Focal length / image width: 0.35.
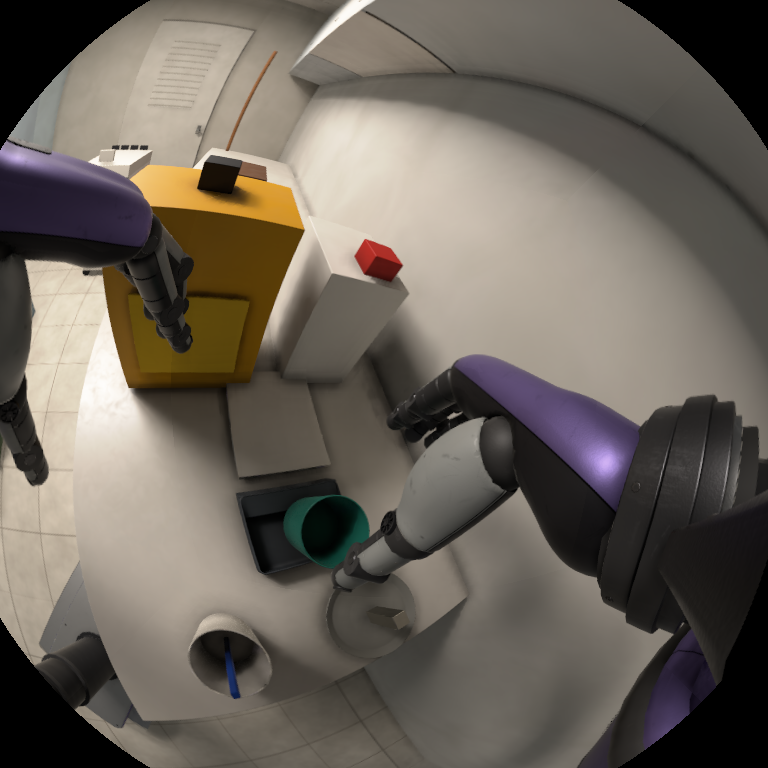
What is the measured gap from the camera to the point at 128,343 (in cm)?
28.2

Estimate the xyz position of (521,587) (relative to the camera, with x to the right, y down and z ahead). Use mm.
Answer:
(277, 410, 388)

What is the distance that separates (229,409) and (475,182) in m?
0.702

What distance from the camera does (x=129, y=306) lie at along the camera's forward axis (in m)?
0.235

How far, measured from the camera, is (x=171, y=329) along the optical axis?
0.182 metres

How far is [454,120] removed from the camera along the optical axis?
0.478m

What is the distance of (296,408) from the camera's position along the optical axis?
1.746 ft

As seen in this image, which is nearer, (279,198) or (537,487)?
(537,487)

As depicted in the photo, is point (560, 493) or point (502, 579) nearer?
point (560, 493)

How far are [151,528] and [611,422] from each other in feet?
1.715

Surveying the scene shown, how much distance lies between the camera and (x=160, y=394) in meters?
0.387

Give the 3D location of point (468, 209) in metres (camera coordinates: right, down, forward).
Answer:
(0.186, -0.384, 0.492)

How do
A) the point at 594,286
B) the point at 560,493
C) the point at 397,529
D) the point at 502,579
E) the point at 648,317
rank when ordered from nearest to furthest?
the point at 560,493
the point at 397,529
the point at 648,317
the point at 594,286
the point at 502,579

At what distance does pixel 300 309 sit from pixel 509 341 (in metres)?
0.383

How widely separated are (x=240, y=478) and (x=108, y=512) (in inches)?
9.94

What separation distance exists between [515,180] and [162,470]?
33.15 inches

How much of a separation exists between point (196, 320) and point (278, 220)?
18.2 cm

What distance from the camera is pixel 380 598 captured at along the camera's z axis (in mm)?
389

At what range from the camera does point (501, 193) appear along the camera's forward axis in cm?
42.4

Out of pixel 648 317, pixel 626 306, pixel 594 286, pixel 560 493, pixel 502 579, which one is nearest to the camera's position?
pixel 560 493

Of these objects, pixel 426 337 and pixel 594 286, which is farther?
pixel 426 337

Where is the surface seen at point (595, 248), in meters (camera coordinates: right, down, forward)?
(0.341, -0.218, 0.304)

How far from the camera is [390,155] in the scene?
69.0 centimetres
